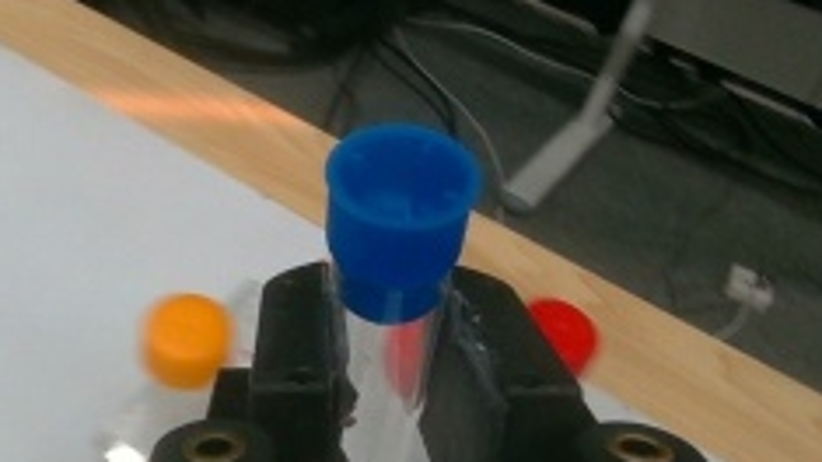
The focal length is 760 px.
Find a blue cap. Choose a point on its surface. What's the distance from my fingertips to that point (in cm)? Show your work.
Where the fingertips would meet: pixel (366, 334), depth ≈ 11.2 cm
Blue cap: pixel (404, 169), depth ≈ 6.9 cm
Ahead = object depth − fingertip depth = 6.9 − 11.2 = -4.3 cm
Right of the fingertips ≈ 0.0 cm
Down from the fingertips ≈ -1.7 cm
Straight-line distance = √(ahead² + right² + down²) = √((-4.3)² + 0.0² + (-1.7)²) = 4.6 cm
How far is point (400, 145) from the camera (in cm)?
6.9
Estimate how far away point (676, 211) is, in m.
1.536
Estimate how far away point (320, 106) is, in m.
1.611
